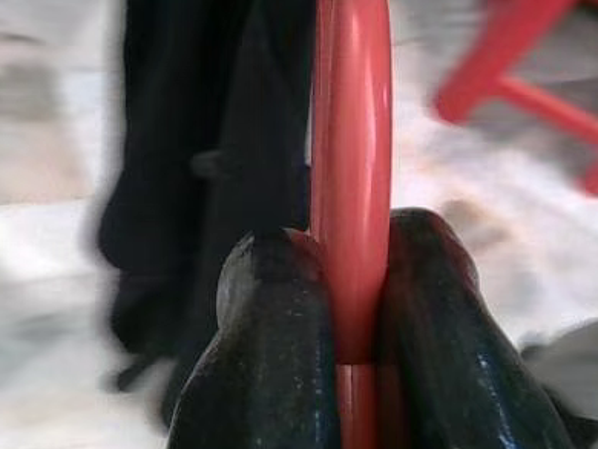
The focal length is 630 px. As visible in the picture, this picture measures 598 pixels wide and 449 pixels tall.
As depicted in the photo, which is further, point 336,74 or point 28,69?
point 28,69

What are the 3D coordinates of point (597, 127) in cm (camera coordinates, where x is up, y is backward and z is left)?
(14.3, -90.8, -44.0)

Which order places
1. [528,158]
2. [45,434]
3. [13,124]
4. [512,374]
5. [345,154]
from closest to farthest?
[512,374]
[345,154]
[45,434]
[13,124]
[528,158]

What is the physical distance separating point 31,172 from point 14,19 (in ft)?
0.857

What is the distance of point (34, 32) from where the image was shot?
0.922 metres

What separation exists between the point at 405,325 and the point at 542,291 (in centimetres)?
93.4

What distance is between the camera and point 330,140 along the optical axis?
0.084 metres

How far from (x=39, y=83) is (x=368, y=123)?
3.008 ft

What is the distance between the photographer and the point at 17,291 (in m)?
0.794

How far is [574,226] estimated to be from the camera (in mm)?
988

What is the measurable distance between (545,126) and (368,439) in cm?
108.7

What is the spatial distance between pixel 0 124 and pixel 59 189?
12.9 centimetres

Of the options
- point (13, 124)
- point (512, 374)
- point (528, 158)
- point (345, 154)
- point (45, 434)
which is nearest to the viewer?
point (512, 374)

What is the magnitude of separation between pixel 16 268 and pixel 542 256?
2.488 ft

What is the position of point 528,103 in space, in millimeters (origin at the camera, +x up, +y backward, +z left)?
(182, -924, -344)

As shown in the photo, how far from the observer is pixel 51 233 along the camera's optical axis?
821 millimetres

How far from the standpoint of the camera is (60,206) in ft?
2.738

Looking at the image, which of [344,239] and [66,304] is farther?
[66,304]

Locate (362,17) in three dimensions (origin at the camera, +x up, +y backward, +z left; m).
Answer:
(0.028, -0.084, -0.009)

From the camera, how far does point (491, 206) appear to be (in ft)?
3.185

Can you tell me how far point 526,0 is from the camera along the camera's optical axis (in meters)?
0.841

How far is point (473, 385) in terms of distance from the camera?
0.060 m
